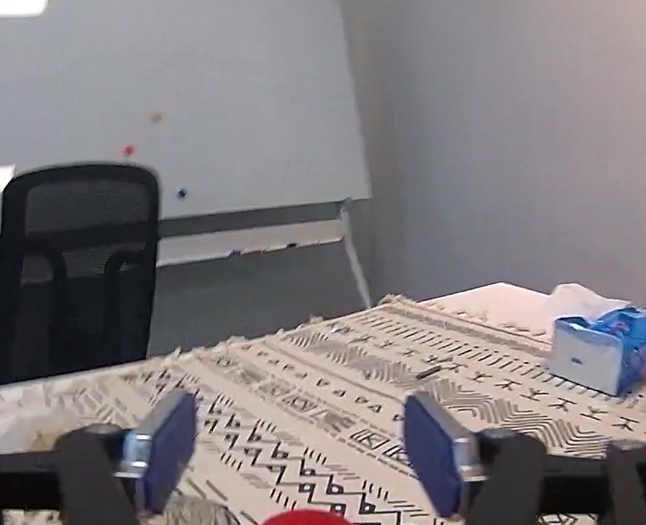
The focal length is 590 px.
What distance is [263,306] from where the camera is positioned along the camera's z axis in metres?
2.244

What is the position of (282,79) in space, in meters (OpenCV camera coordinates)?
(-0.149, -0.680, 2.162)

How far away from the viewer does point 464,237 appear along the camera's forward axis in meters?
2.165

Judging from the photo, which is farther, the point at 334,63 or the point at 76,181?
the point at 334,63

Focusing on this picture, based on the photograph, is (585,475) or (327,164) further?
(327,164)

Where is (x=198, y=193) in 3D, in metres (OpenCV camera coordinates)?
(-0.419, -0.235, 1.996)

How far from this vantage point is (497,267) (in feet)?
6.755

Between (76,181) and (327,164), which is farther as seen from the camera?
(327,164)

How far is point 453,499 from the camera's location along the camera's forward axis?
0.303ft

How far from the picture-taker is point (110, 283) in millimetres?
1077

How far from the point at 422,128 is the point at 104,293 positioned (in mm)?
1555

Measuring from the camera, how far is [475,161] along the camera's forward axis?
209.2 cm

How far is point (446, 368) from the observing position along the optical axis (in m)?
0.734

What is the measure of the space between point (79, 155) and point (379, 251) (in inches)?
50.15

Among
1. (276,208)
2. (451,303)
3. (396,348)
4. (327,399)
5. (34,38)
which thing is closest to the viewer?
(327,399)

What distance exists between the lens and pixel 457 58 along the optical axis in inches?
82.44

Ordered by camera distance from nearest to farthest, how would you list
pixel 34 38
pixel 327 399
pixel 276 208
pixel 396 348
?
pixel 327 399, pixel 396 348, pixel 34 38, pixel 276 208

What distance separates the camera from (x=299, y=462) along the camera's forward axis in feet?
1.721

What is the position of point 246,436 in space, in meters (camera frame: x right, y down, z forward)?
(-0.075, 0.172, 0.576)

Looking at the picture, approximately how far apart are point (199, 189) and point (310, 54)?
70.4 centimetres

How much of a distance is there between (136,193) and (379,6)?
1.771 meters

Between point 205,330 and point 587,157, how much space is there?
4.696 ft

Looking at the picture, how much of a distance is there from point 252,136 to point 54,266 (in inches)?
43.86
